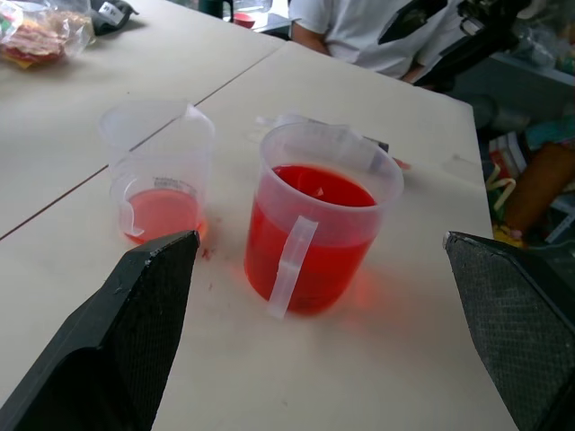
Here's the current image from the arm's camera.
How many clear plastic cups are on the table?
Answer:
Two cups
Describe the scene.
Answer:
Two translucent plastic measuring cups holding red liquid stand on a pale table, between dark gripper fingers. The cup on the right holds much more liquid than the one on the left. A person in a white shirt is partly visible at the far side, and a clear bag lies at the upper left.
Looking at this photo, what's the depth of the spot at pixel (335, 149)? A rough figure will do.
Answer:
237 mm
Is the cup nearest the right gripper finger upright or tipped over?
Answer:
Upright
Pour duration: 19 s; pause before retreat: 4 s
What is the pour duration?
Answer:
The pour duration is 19 s.
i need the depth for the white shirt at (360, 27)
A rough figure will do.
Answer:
926 mm
